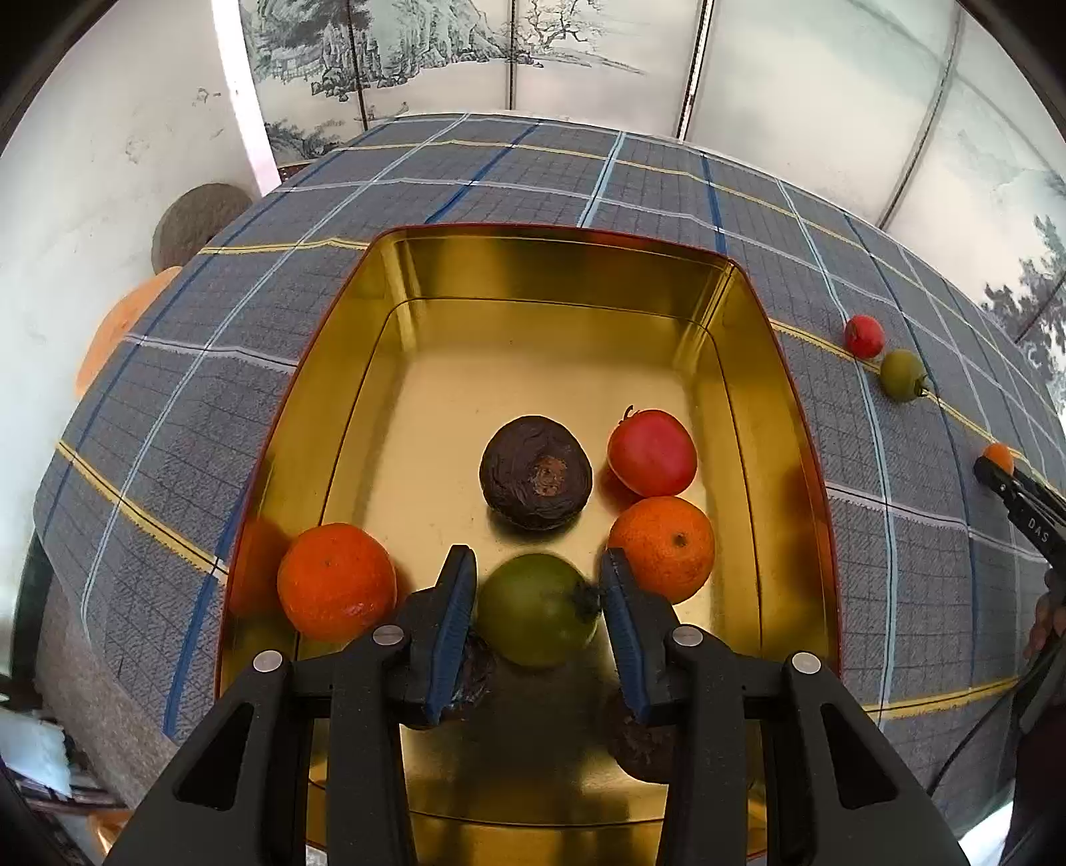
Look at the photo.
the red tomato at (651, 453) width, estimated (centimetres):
3.4
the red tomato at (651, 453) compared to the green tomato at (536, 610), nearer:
green tomato
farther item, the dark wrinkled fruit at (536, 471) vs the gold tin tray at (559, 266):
gold tin tray
